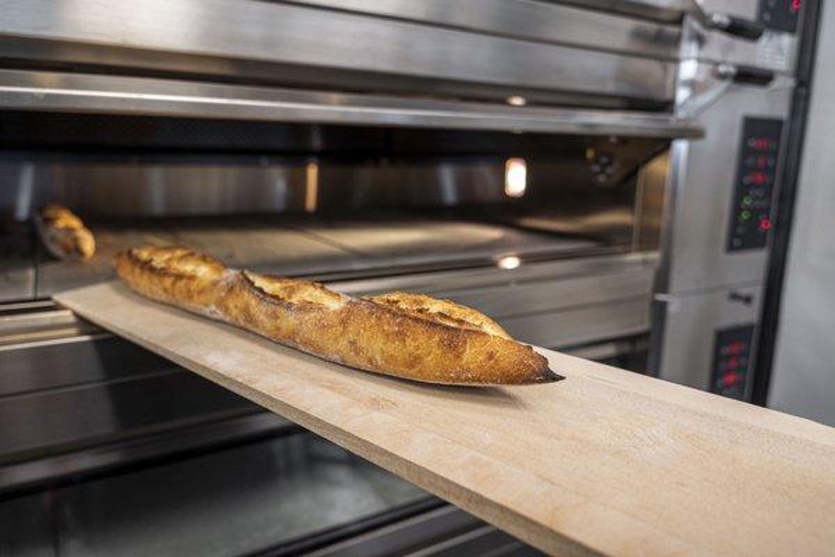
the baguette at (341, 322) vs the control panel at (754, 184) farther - the control panel
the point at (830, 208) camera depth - 174cm
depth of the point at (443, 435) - 97cm
